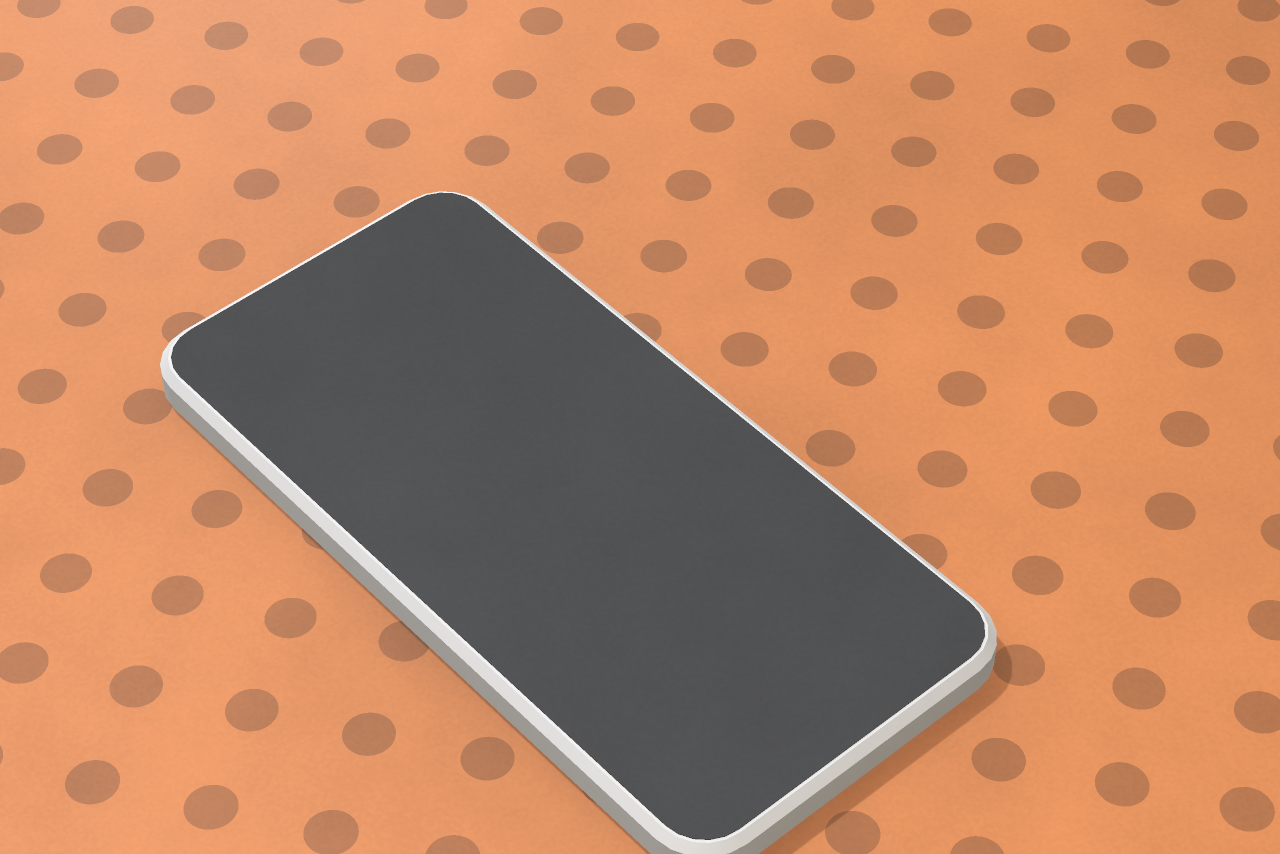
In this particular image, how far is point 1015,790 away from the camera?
481 mm

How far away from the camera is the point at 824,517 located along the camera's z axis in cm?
50.8

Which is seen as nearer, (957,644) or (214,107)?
(957,644)

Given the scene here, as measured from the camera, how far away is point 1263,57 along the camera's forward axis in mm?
600

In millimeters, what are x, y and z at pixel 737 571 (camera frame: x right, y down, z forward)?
(16, 23, 500)

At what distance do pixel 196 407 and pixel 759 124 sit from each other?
0.416 feet

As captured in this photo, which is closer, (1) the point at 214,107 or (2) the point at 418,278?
(2) the point at 418,278

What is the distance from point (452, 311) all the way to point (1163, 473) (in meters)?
0.125

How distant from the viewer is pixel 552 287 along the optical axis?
544mm

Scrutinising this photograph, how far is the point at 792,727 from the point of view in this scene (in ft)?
1.571

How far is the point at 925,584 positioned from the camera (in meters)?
0.498

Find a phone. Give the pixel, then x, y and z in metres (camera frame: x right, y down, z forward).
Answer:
(581, 526), at (-0.010, 0.016, 0.506)

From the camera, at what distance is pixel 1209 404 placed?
53.7 cm

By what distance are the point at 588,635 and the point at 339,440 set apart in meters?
0.059

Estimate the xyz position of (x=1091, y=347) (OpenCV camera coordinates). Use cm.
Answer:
(8.0, -1.4, 54.6)

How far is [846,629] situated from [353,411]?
0.094 m

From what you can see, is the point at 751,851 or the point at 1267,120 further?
the point at 1267,120

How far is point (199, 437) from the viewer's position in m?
0.531
